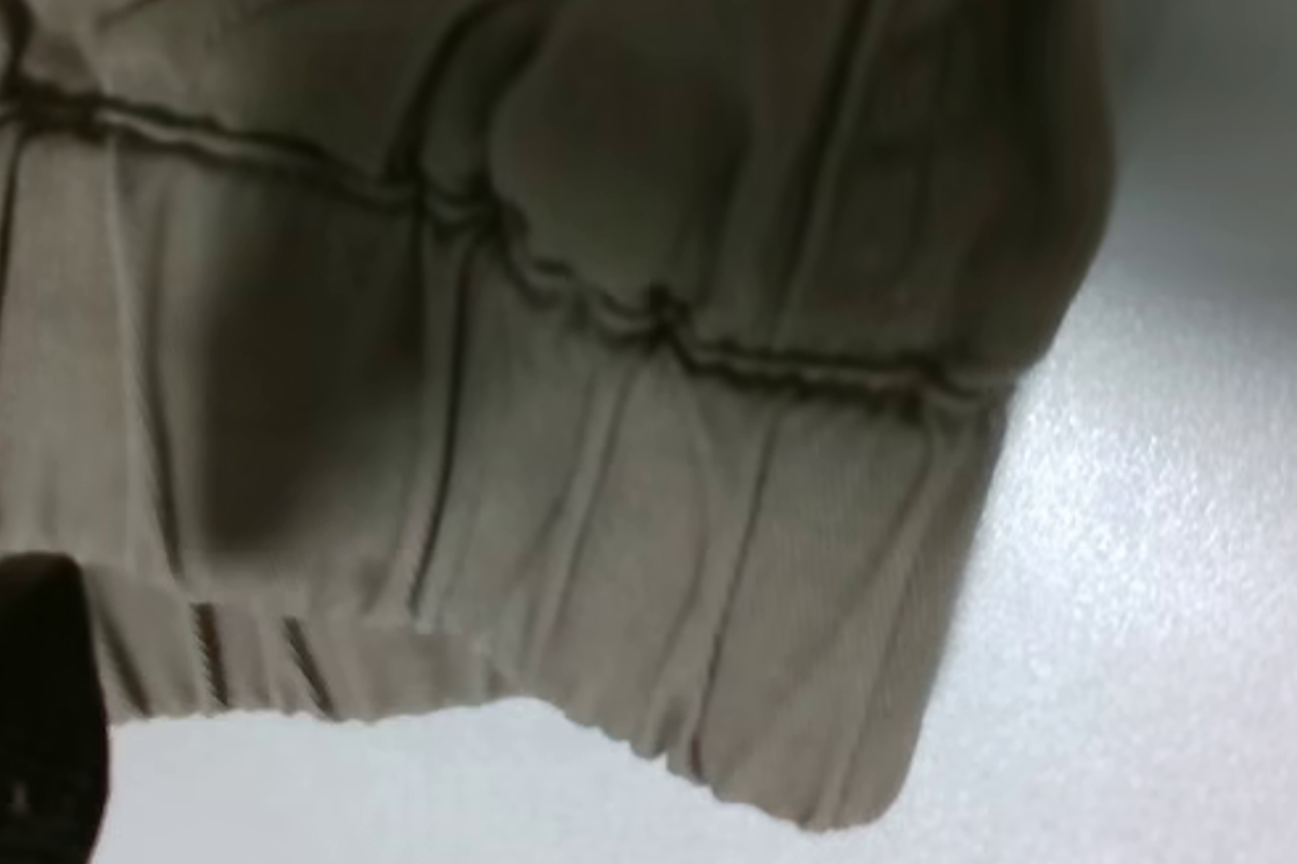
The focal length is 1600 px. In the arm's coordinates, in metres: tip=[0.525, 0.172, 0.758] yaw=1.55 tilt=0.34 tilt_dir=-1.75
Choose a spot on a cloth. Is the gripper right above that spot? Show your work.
Cloth: at (458, 167)
Where the gripper would land: (712, 646)
Offset right in the picture ≈ -0.021 m
Offset up in the picture ≈ 0.037 m
Picture right, in the arm's axes = (cos(yaw), sin(yaw)) = (cos(1.55), sin(1.55)) = (0.021, 1.000)
Picture up, in the arm's axes = (-sin(yaw), cos(yaw)) = (-1.000, 0.021)
Move = offset right × picture right + offset up × picture up = -0.021 × (0.021, 1.000) + 0.037 × (-1.000, 0.021) = (-0.037, -0.020) m
New position = tip + move = (0.525, 0.172) + (-0.037, -0.020) = (0.488, 0.152) m
Distance to move = √((-0.037)² + (-0.020)²) = 0.042 m
Lined up (within 0.02 m)? 0.042 ≥ 0.02, so no
